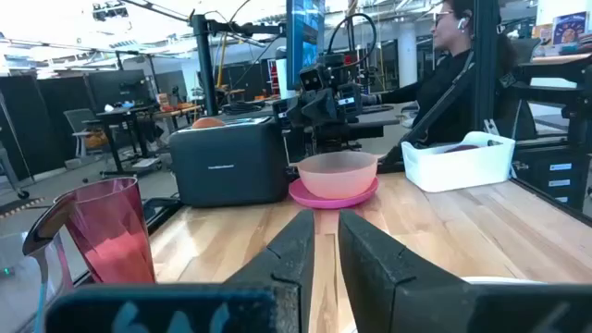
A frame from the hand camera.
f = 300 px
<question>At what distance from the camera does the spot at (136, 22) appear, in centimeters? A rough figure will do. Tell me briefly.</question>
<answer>454 centimetres or so.</answer>
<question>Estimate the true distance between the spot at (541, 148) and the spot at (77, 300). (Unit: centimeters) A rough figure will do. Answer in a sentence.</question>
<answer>They're about 92 centimetres apart.</answer>
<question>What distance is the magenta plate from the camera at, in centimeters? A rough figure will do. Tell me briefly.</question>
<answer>About 63 centimetres from the camera.</answer>
